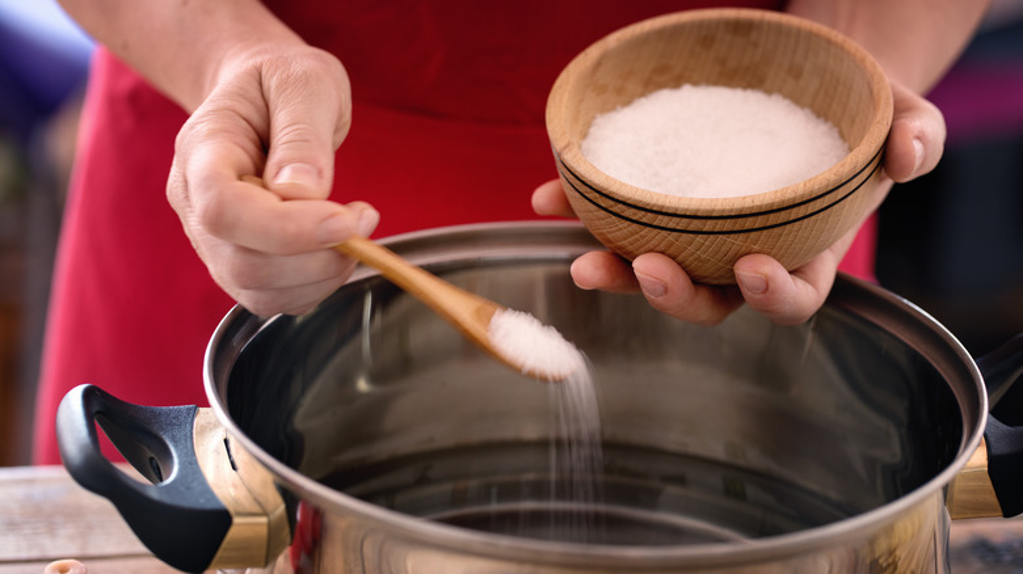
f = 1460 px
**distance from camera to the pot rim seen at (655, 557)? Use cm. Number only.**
40.7

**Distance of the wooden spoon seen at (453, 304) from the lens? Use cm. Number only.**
54.4

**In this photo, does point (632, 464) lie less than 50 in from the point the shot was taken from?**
Yes

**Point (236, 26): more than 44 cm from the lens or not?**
Yes

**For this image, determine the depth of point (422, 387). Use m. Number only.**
0.616

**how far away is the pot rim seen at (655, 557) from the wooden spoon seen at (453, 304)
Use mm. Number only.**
165

